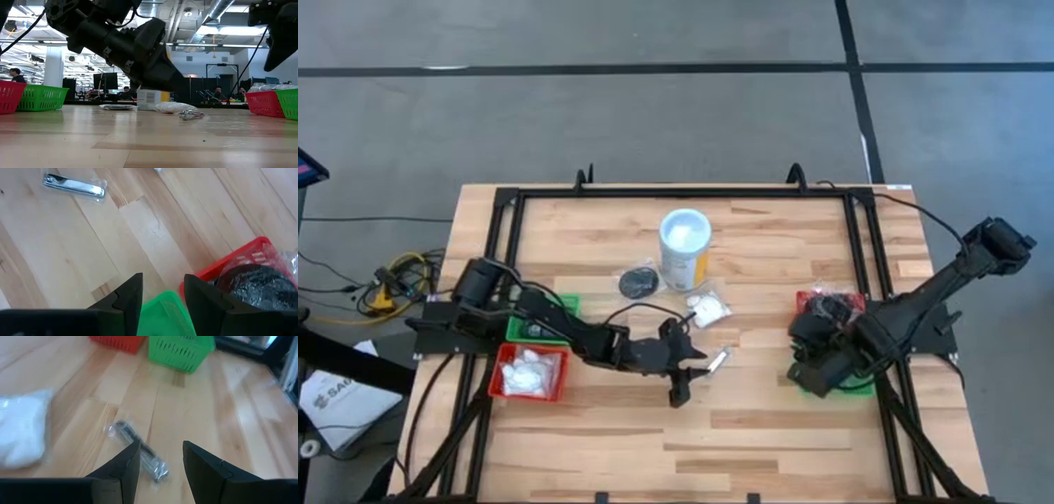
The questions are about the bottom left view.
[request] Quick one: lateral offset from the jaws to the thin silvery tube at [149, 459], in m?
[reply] 0.011 m to the left, approximately.
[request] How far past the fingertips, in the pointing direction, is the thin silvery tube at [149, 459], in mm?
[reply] 38 mm in the pointing direction.
